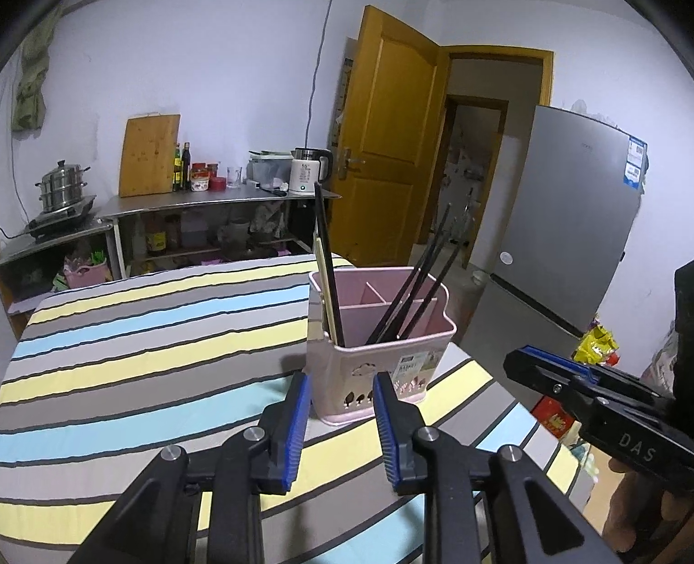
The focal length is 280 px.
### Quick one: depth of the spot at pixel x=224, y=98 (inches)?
48.1 inches

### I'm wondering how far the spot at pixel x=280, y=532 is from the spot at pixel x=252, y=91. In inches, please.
71.5 inches

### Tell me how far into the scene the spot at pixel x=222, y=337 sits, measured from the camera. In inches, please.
14.6 inches

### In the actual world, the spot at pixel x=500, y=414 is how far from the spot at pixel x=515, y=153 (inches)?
114.2 inches

